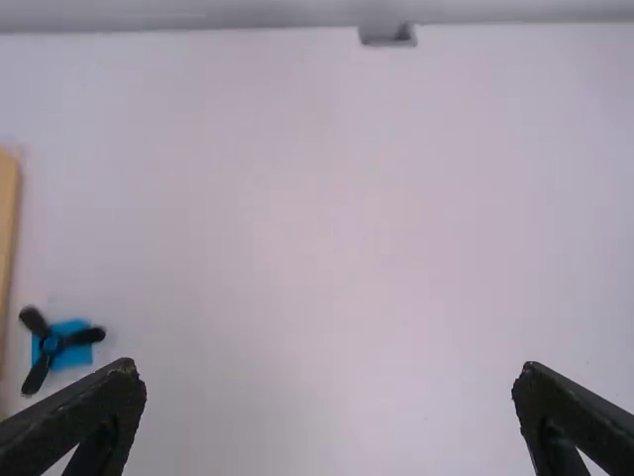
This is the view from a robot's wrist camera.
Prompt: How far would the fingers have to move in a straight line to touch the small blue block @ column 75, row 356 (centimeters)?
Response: Approximately 25.1 centimeters.

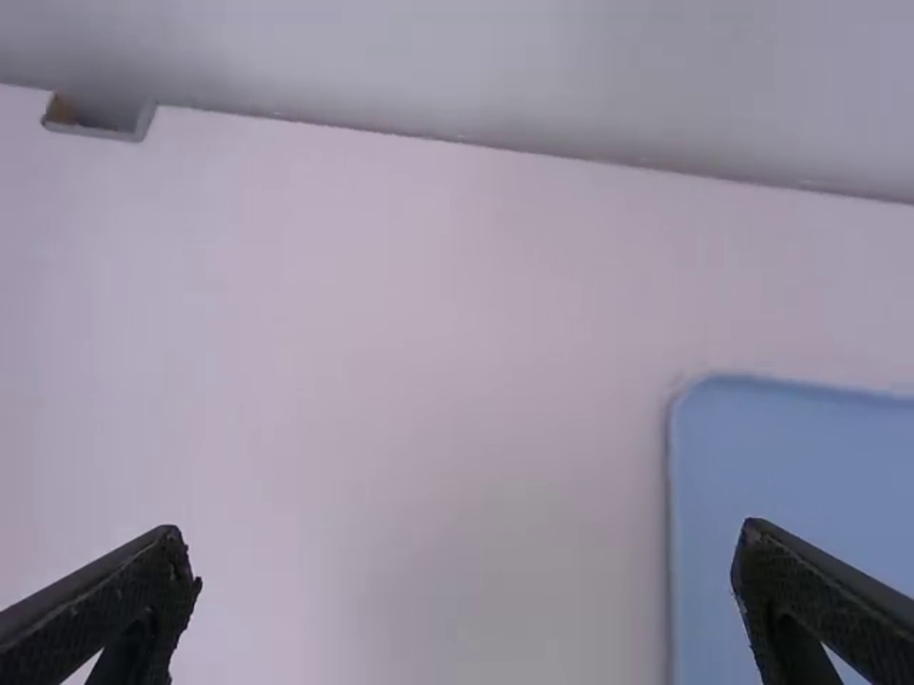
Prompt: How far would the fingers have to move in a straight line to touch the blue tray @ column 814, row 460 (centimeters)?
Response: Approximately 27.5 centimeters.

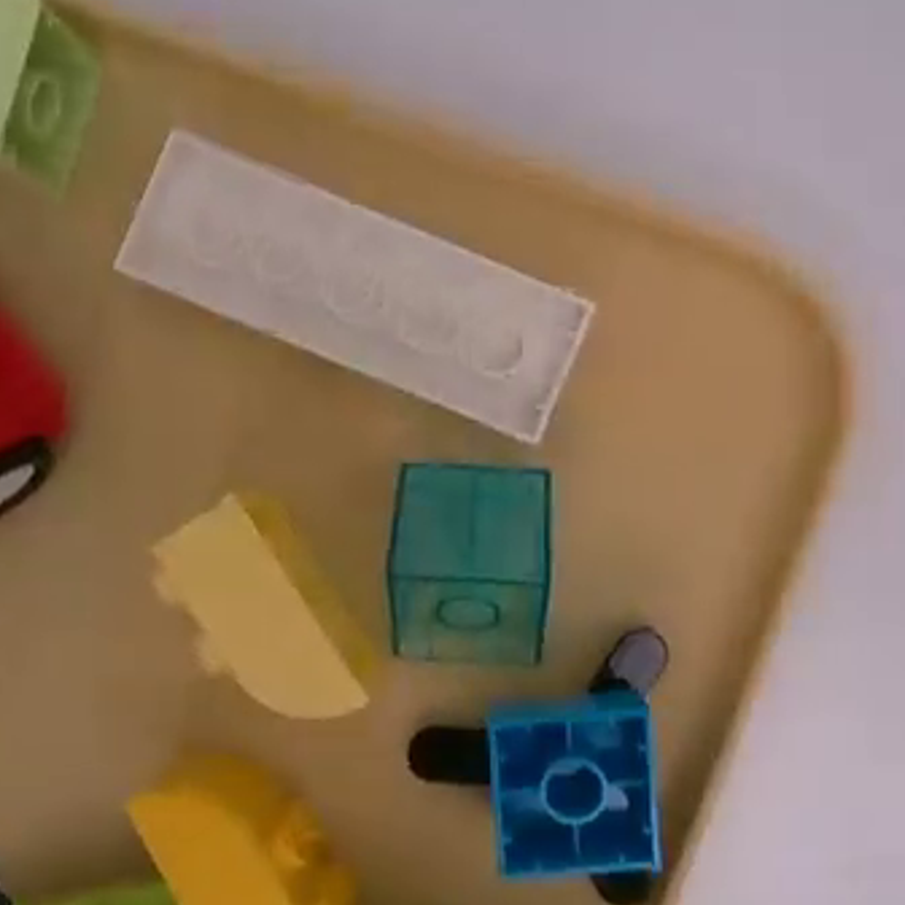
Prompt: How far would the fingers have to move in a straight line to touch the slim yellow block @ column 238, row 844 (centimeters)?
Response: Approximately 12.6 centimeters.

